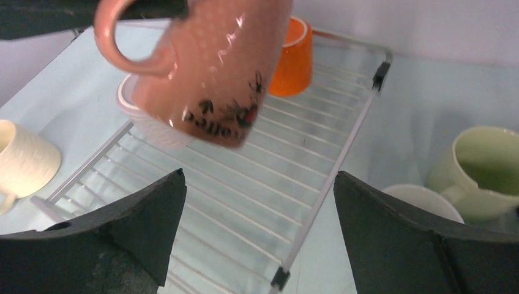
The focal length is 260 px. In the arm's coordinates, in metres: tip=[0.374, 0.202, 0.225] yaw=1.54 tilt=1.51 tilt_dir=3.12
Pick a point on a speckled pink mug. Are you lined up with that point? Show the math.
Speckled pink mug: pixel (206, 71)
Where the gripper would land if it went straight down: (282, 261)
Offset right in the image ≈ -0.018 m
Offset up in the image ≈ 0.027 m
Image right, in the arm's axes = (cos(yaw), sin(yaw)) = (cos(1.54), sin(1.54)) = (0.031, 1.000)
Image up, in the arm's axes = (-sin(yaw), cos(yaw)) = (-1.000, 0.031)
Move = offset right × image right + offset up × image up = -0.018 × (0.031, 1.000) + 0.027 × (-1.000, 0.031) = (-0.028, -0.017) m
Target = tip + move = (0.374, 0.202) + (-0.028, -0.017) = (0.346, 0.185) m
Distance to move = √((-0.028)² + (-0.017)²) = 0.033 m
Lined up (within 0.02 m)? 0.033 ≥ 0.02, so no
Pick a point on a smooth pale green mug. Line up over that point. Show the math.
Smooth pale green mug: pixel (485, 177)
Where the gripper would land if it went straight down: (282, 261)
Offset right in the image ≈ 0.255 m
Offset up in the image ≈ 0.081 m
Image right, in the arm's axes = (cos(yaw), sin(yaw)) = (cos(1.54), sin(1.54)) = (0.031, 1.000)
Image up, in the arm's axes = (-sin(yaw), cos(yaw)) = (-1.000, 0.031)
Move = offset right × image right + offset up × image up = 0.255 × (0.031, 1.000) + 0.081 × (-1.000, 0.031) = (-0.073, 0.258) m
Target = tip + move = (0.374, 0.202) + (-0.073, 0.258) = (0.301, 0.460) m
Distance to move = √((-0.073)² + 0.258²) = 0.268 m
Already lined up (within 0.02 m)? 0.268 ≥ 0.02, so no
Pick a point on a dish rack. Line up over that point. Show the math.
Dish rack: pixel (258, 186)
Where the gripper would land if it went straight down: (282, 261)
Offset right in the image ≈ -0.029 m
Offset up in the image ≈ 0.103 m
Image right, in the arm's axes = (cos(yaw), sin(yaw)) = (cos(1.54), sin(1.54)) = (0.031, 1.000)
Image up, in the arm's axes = (-sin(yaw), cos(yaw)) = (-1.000, 0.031)
Move = offset right × image right + offset up × image up = -0.029 × (0.031, 1.000) + 0.103 × (-1.000, 0.031) = (-0.104, -0.026) m
Target = tip + move = (0.374, 0.202) + (-0.104, -0.026) = (0.270, 0.176) m
Distance to move = √((-0.104)² + (-0.026)²) = 0.107 m
Already lined up (within 0.02 m)? 0.107 ≥ 0.02, so no
